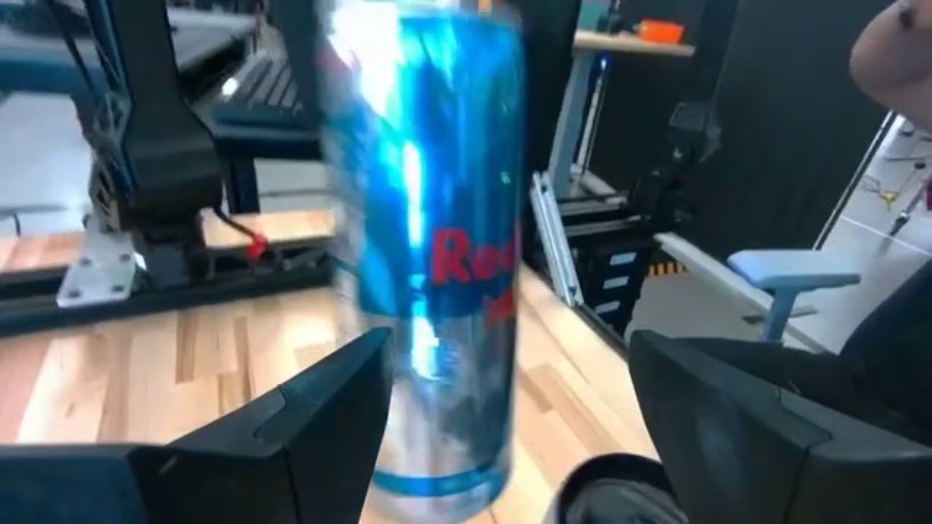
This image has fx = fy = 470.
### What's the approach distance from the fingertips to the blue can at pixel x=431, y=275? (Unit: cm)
1.0 cm

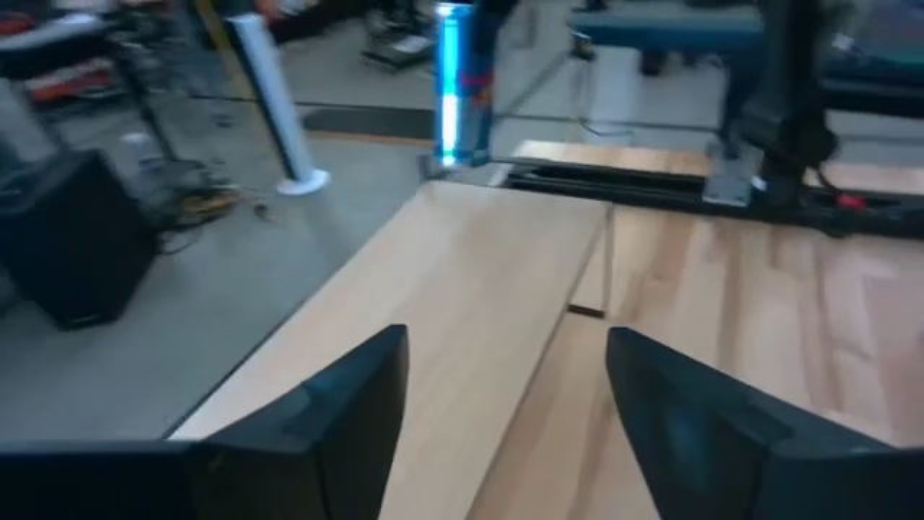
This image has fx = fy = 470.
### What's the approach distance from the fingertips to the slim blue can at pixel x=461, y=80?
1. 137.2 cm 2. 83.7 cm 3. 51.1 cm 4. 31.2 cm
4.

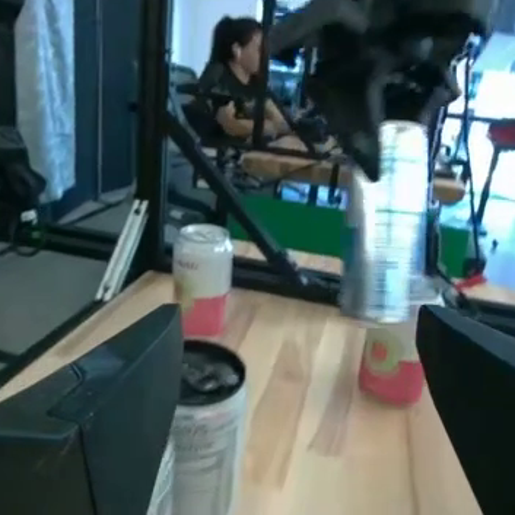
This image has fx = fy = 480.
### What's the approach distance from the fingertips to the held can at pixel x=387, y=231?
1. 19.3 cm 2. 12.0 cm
1.

